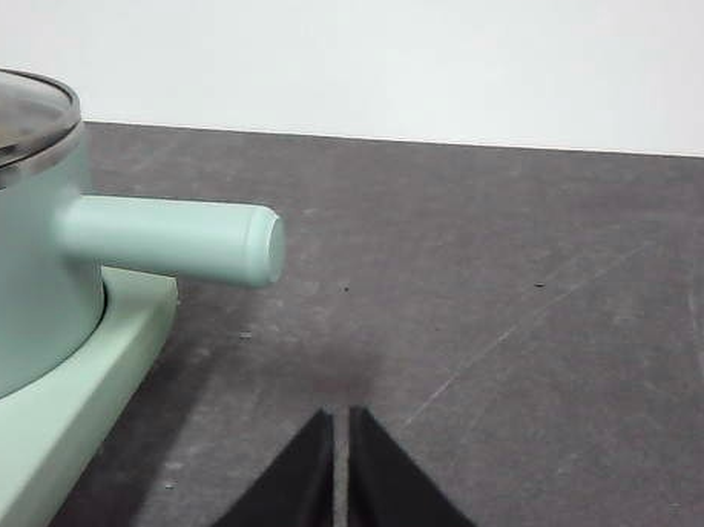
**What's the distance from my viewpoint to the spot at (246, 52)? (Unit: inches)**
Somewhere near 27.6in.

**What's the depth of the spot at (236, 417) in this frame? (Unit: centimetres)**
I'd say 33.5cm.

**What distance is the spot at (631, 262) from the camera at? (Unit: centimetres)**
It's 49.4cm away.

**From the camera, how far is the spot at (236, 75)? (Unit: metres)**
Depth: 0.714m.

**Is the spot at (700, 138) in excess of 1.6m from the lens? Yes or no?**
No.

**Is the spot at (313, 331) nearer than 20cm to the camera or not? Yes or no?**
No.

